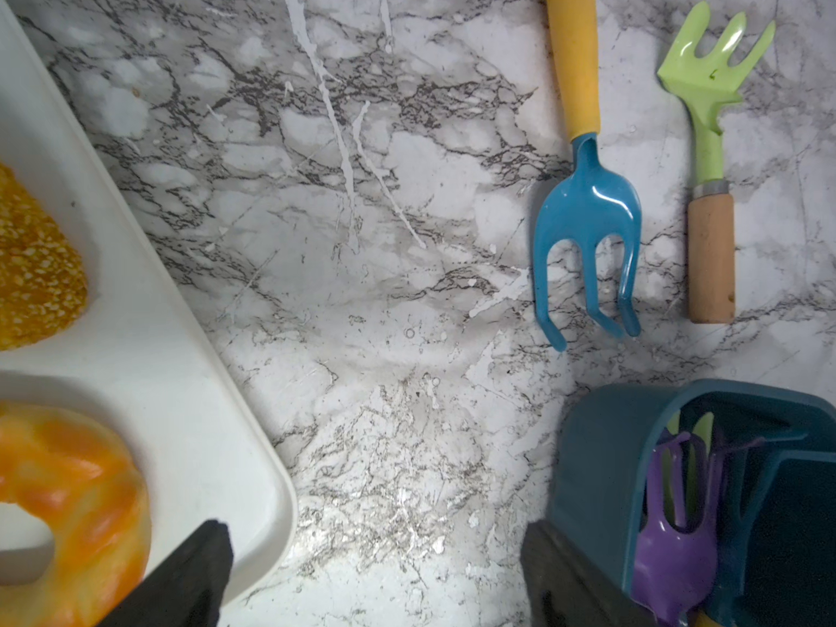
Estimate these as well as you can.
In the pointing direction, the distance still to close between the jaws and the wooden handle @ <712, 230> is 7 in.
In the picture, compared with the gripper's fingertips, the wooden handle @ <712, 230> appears higher.
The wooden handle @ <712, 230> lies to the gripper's right.
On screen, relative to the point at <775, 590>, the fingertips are higher.
